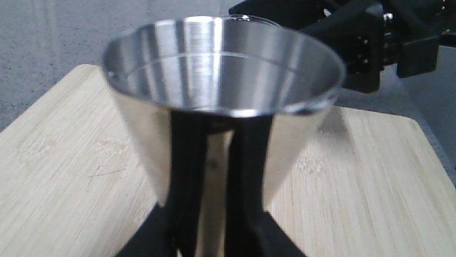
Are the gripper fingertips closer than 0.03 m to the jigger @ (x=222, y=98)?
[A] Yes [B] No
[B]
